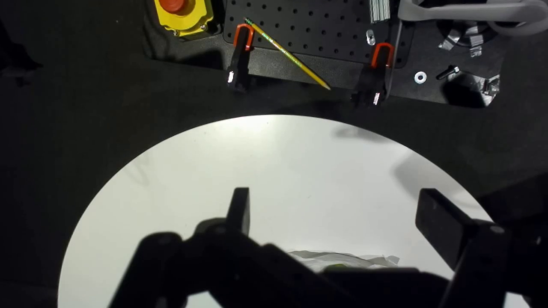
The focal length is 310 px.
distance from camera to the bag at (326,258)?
~23.1 in.
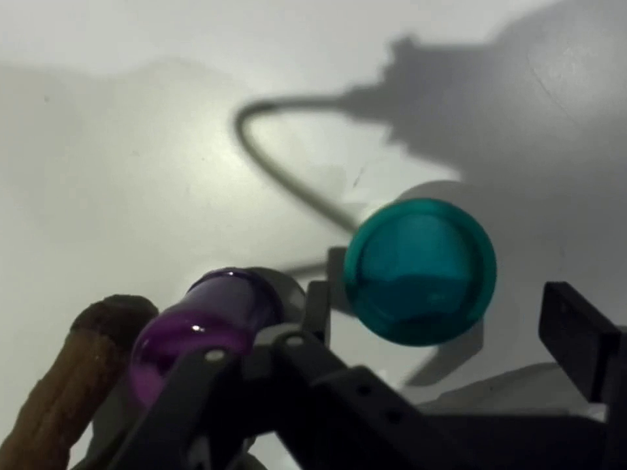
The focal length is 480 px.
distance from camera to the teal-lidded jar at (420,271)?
~6.3 in.
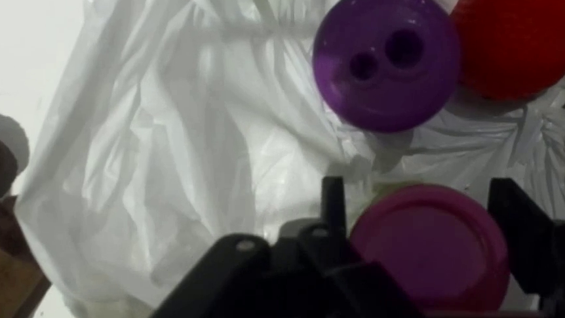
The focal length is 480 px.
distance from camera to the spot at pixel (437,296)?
~5.4 in.
